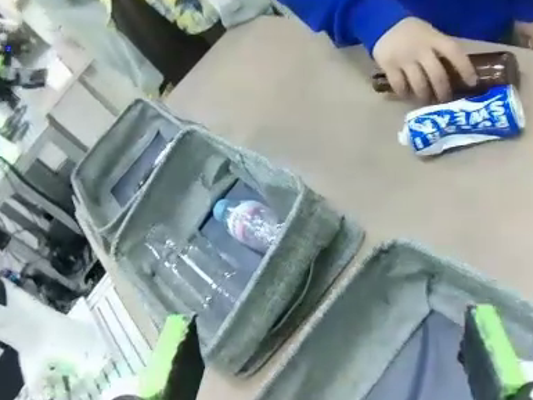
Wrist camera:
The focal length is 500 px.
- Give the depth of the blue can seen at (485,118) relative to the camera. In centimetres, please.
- Approximately 51 centimetres
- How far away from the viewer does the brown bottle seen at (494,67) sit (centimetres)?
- Approximately 53 centimetres
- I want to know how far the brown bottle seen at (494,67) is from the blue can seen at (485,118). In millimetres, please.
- Approximately 68 millimetres
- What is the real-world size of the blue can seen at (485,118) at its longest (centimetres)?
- Approximately 14 centimetres
